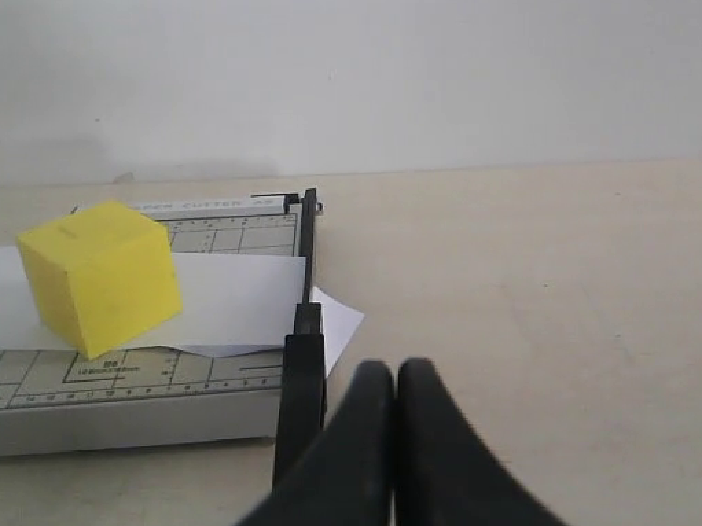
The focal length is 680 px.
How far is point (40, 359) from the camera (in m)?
0.396
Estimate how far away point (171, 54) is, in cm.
63.7
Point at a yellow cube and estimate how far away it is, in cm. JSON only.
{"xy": [98, 265], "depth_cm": 37.9}
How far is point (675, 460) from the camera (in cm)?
37.4
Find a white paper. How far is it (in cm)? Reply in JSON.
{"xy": [239, 297], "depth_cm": 44.6}
